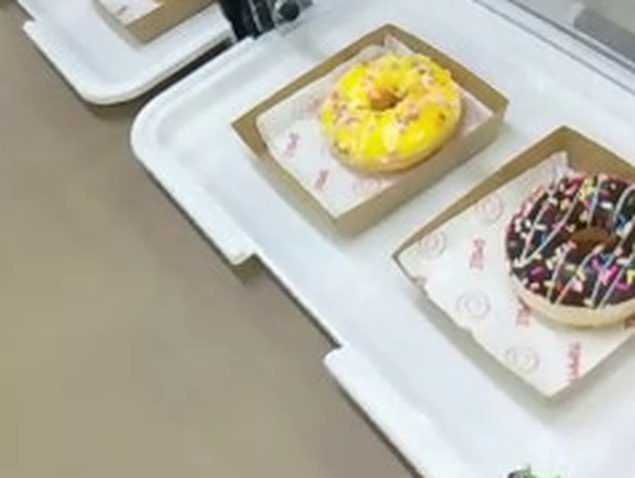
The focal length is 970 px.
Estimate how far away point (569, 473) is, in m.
0.439
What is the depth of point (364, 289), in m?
0.566
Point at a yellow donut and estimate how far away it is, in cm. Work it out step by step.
Location: (393, 110)
Edge pixels: (331, 143), (455, 81)
Size in the image = sqrt((455 - 331)**2 + (143 - 81)**2) = 139 px
Physical size ~ 9.2 cm
Depth = focal length * physical size / size in the image = 970 * 9.2 / 139 = 64.2 cm
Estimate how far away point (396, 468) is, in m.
0.495
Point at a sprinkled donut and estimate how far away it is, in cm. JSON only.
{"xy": [590, 236], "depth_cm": 49.4}
